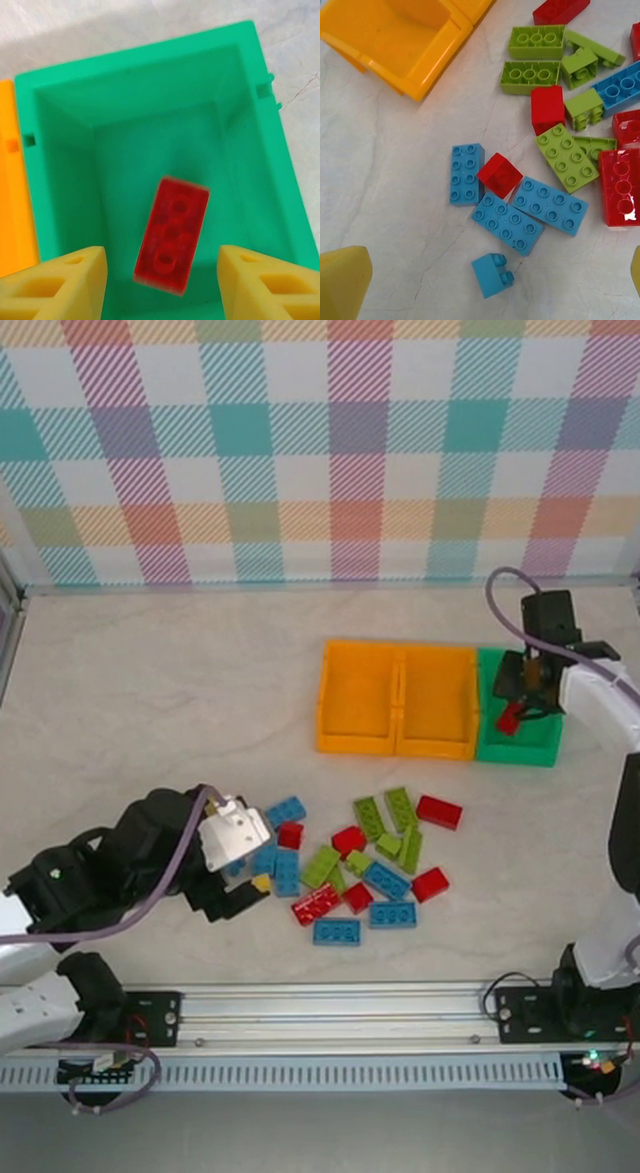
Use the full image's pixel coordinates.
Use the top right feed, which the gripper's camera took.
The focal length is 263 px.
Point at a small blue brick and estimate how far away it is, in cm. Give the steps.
Location: (494, 275)
Edge pixels: (485, 255), (500, 290)
Apparent span = √((500 - 485)² + (290 - 255)²) = 38 px
Actual span ≈ 3.1 cm
Distance = focal length · actual span / apparent span = 263 · 3.1 / 38 = 21.5 cm
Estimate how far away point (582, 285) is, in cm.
22.6
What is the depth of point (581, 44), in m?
0.274
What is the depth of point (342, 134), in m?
0.365
